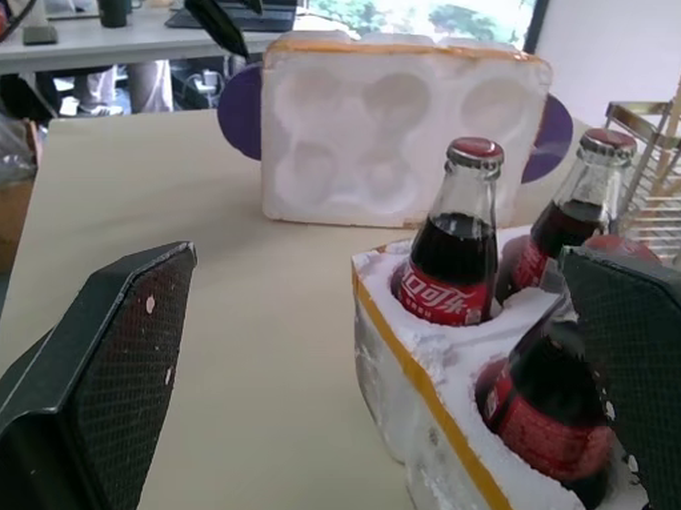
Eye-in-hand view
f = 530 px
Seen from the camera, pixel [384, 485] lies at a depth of 317 millimetres.
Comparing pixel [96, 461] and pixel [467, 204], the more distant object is pixel [467, 204].
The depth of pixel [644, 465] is 80 millimetres.
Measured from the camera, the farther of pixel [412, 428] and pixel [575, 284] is pixel [412, 428].
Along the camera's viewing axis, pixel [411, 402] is 270 millimetres out.
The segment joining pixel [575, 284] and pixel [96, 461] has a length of 87 millimetres.
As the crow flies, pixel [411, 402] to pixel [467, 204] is 104 millimetres.
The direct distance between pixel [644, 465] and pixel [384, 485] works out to 260 millimetres.
